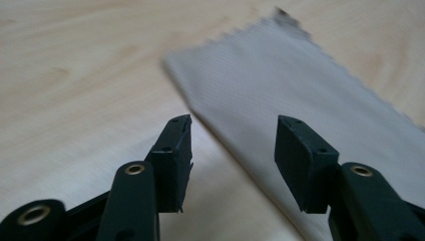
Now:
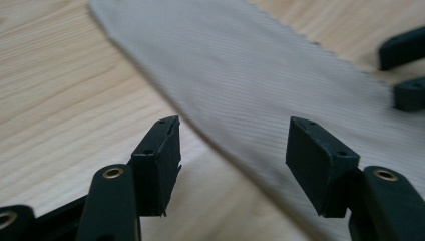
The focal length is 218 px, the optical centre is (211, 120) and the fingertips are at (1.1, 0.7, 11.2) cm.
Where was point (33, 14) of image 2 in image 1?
[100, 65]
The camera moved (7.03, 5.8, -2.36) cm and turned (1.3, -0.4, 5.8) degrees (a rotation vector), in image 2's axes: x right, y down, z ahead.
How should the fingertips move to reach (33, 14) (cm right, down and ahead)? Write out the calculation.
In image 1: (100, 65)
Lens distortion: small
Corrected for the turn = (100, 65) rotated by (-1.3, 0.4, -5.8) degrees = (98, 82)
Shift in y = 82 − 14 = 68 px
Pixels from centre = 82 − 120 = -38 px
Depth = (focal length × move down − pixels from centre × move ahead) / shift = (218 × 5.8 − (-38) × (-2.36)) / 68 = (1264.4 − 89.68) / 68 = 1174.72 / 68 = 17.3 cm
Right of the camera ≈ -14.3 cm
Down from the camera ≈ -8.4 cm
Offset = (right, down, depth) − fingertips = (-14.3, -8.4, 17.3) − (1.1, 0.7, 11.2) = (-15.4, -9.1, 6.1) cm
Would closing now pinch that exact spot? no
